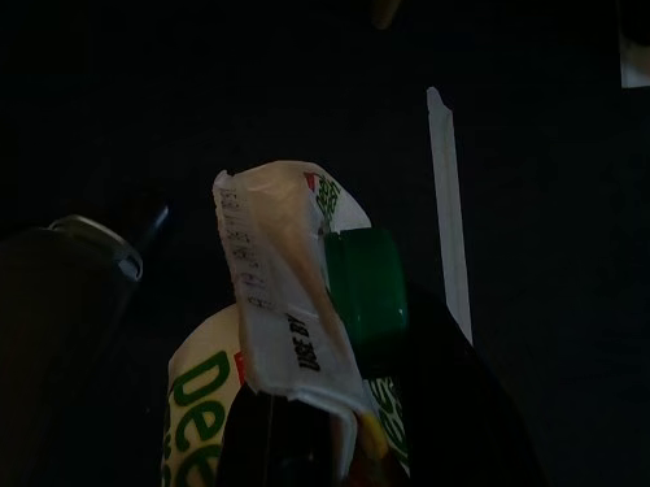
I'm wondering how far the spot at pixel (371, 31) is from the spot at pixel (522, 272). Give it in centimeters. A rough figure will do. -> Straight line: 39 centimeters.
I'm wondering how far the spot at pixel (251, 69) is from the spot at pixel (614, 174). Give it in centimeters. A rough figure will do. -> Straight line: 54 centimeters.
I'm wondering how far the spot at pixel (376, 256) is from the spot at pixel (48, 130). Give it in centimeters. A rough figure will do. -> Straight line: 65 centimeters.
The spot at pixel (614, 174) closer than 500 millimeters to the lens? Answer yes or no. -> no
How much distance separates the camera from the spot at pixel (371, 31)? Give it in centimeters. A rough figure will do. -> 66 centimeters from the camera.
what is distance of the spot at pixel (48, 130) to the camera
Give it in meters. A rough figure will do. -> 0.61 meters or so.
